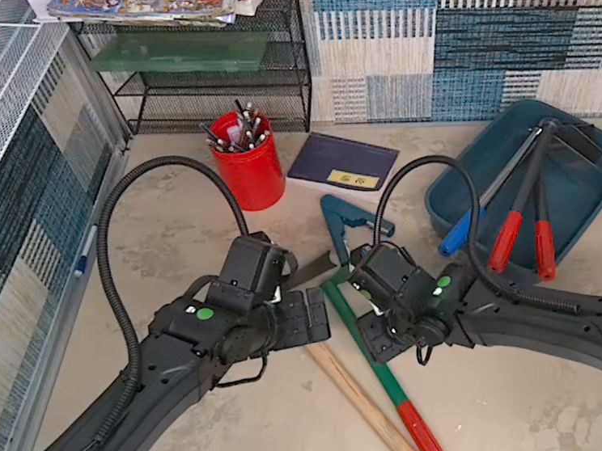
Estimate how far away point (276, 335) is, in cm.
71.4
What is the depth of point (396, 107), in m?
1.25
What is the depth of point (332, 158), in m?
1.19
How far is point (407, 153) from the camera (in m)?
1.20
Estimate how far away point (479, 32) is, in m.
1.11
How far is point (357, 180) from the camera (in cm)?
112.8
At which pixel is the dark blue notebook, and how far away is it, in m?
(330, 166), 1.158 m
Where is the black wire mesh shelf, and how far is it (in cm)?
(284, 68), 97.7 cm
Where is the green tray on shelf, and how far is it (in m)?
(253, 47), 1.037 m
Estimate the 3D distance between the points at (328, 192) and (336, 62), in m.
0.25
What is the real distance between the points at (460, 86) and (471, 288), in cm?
65.3
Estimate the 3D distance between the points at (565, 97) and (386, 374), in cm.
67.5
